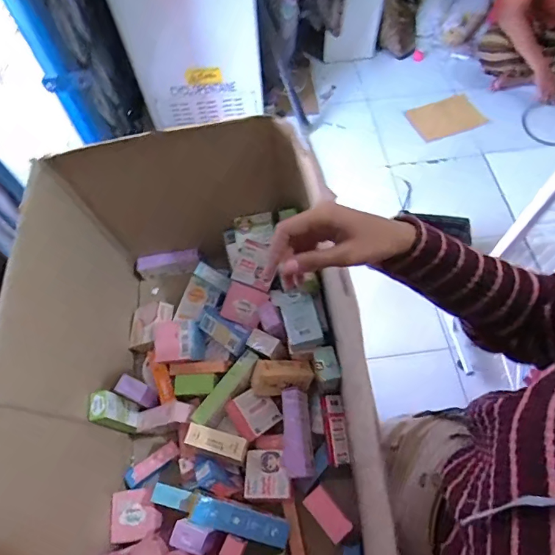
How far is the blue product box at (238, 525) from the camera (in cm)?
53.7
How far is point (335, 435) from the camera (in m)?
0.581
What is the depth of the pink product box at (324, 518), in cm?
54.0
